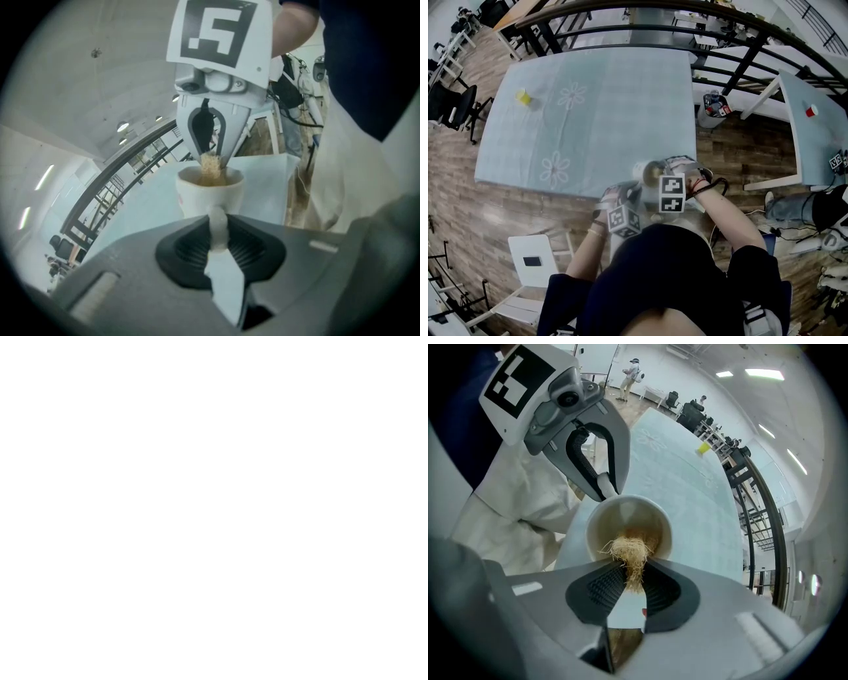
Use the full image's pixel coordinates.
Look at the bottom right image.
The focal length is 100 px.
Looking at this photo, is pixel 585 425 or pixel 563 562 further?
pixel 563 562

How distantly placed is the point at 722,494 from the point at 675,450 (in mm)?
363

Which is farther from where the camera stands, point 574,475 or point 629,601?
point 629,601

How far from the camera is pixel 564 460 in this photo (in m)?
0.082

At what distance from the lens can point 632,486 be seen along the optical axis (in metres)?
0.247

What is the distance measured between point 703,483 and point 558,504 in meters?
0.549

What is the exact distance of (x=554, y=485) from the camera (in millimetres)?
184

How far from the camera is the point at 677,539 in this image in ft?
0.786

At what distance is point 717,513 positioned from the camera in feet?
1.186

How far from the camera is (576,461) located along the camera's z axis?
0.092 metres

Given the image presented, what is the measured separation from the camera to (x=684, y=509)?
28.8 centimetres

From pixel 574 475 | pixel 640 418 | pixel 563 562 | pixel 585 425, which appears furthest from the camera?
pixel 640 418

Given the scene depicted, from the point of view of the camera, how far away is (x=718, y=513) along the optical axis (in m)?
0.366

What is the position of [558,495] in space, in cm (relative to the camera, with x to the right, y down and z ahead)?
(-18.4, -3.5, 20.3)

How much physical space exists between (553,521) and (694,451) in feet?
2.533

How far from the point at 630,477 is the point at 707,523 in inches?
11.97

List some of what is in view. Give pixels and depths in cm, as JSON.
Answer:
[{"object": "straw-like scrubber", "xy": [626, 550], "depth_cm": 9.6}]

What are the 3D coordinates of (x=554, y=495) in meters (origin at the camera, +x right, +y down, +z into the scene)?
(-0.187, -0.035, 0.190)
